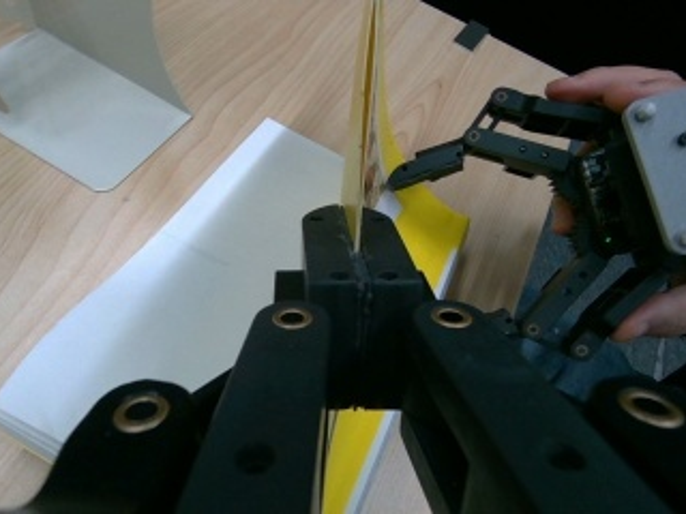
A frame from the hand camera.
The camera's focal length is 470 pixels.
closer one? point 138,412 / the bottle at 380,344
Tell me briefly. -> I don't see any bottle in this image.
